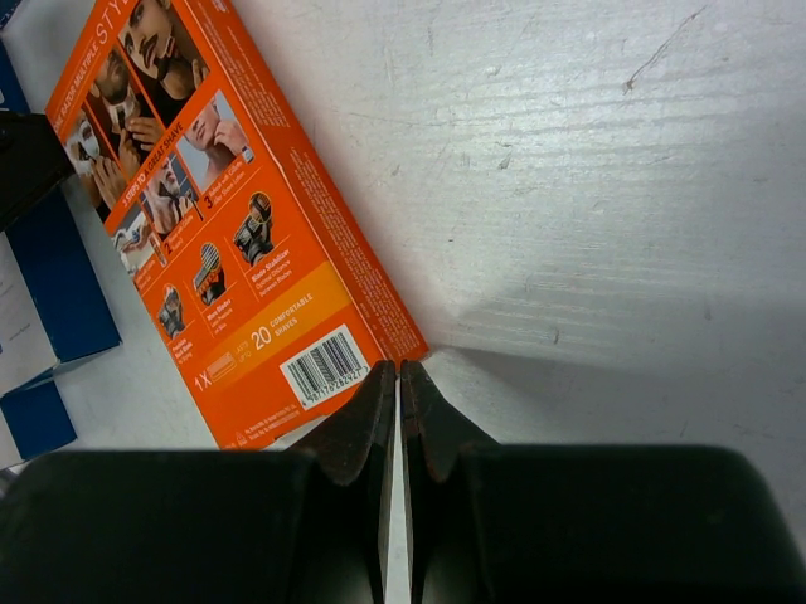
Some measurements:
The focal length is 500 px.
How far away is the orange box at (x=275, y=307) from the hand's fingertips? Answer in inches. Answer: 1.8 in
